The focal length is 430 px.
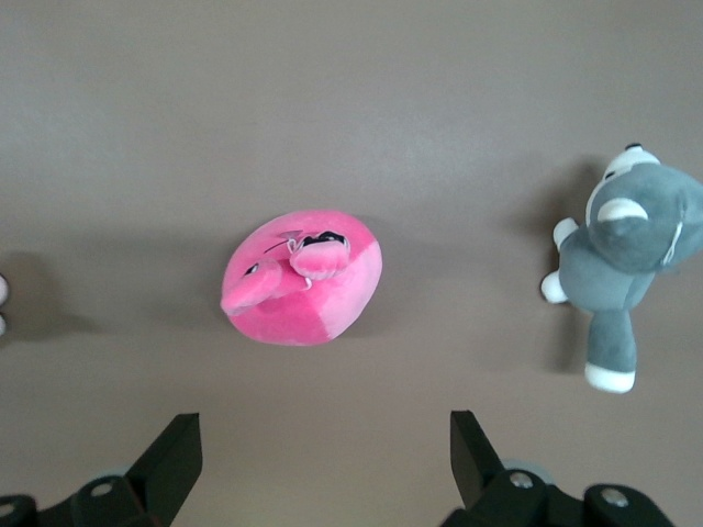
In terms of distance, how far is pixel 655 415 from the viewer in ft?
1.981

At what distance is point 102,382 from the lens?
0.579 meters

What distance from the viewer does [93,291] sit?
0.559m

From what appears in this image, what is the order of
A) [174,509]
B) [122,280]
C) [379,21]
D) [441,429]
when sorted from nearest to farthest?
[174,509] < [379,21] < [122,280] < [441,429]

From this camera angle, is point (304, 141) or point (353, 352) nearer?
point (304, 141)

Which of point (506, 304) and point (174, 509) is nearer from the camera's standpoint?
point (174, 509)

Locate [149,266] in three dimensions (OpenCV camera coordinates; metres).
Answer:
(-0.268, 0.001, 0.556)

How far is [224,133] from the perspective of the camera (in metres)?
0.531

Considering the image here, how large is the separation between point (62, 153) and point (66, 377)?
300mm

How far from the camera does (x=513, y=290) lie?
22.47 inches

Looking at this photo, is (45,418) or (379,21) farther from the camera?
(45,418)

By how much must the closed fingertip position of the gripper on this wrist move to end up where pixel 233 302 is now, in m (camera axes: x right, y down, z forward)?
(-0.092, -0.028, 0.197)

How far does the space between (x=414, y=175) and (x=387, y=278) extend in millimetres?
139

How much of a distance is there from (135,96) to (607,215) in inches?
21.84

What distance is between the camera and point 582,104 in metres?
0.534

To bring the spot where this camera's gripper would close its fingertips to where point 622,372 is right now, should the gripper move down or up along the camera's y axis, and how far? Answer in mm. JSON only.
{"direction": "down", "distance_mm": 63}

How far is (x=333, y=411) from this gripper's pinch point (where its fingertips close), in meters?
0.454

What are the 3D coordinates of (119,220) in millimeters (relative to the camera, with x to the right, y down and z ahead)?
(-304, -58, 545)

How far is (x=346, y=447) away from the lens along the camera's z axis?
0.603 m

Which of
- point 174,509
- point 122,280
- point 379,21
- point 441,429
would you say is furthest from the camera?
point 441,429

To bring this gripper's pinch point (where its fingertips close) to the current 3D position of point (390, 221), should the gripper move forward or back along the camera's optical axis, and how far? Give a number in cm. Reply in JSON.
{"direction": "forward", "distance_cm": 38.9}

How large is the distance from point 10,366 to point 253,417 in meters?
0.335

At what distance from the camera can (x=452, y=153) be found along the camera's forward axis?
541 mm

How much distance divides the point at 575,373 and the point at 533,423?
0.092 meters

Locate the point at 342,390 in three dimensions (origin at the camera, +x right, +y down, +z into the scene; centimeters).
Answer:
(-1.7, 17.3, 58.9)

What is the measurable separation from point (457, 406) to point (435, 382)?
0.049 meters

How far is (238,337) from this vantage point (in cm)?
57.4
